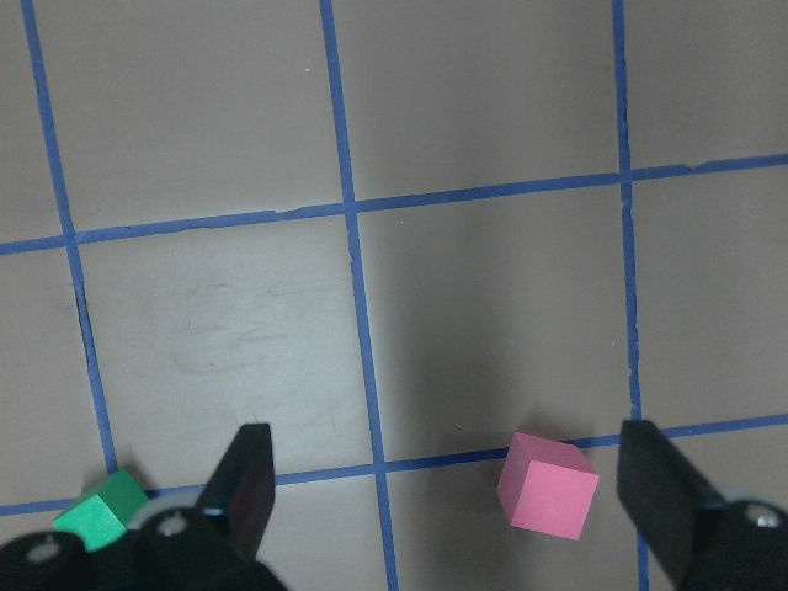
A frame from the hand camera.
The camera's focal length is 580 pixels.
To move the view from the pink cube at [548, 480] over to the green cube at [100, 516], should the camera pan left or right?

Left

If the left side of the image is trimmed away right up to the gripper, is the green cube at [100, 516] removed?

Yes

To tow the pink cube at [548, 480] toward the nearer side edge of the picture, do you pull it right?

Yes

